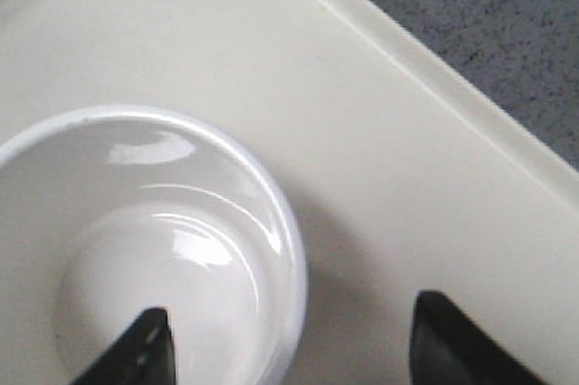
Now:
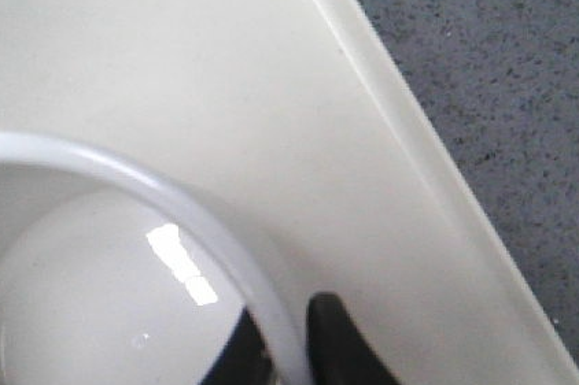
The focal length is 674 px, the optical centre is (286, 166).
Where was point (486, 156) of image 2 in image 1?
[470, 57]
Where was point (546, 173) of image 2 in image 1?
[525, 56]
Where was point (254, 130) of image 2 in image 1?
[274, 87]
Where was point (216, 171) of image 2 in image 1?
[252, 127]
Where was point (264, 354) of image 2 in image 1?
on the gripper
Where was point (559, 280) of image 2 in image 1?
[566, 137]
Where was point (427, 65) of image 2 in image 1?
[397, 1]
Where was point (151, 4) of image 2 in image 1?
[163, 16]
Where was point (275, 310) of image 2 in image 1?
moved
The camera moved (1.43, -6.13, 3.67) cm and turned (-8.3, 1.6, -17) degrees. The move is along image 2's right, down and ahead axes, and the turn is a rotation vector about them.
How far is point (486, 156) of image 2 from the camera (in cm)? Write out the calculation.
Same point in image 1: (470, 57)
Lens distortion: small
Corrected for the turn = (470, 57) rotated by (8.3, -1.6, 17) degrees = (494, 14)
Parallax in y = 14 - 156 = -142 px
Pixels from centre = 14 - 166 = -152 px
Depth = (focal length × move down - pixels from centre × move ahead) / parallax = (674 × (-6.13) - (-152) × 3.67) / (-142) = (-4131.62 - (-557.84)) / (-142) = -3573.78 / (-142) = 25.2 cm
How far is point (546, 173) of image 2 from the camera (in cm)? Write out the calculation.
Same point in image 1: (525, 56)
Lens distortion: small
Corrected for the turn = (525, 56) rotated by (8.3, -1.6, 17) degrees = (547, 30)
Parallax in y = 30 - 173 = -143 px
Pixels from centre = 30 - 166 = -136 px
Depth = (focal length × move down - pixels from centre × move ahead) / parallax = (674 × (-6.13) - (-136) × 3.67) / (-143) = (-4131.62 - (-499.12)) / (-143) = -3632.5 / (-143) = 25.4 cm
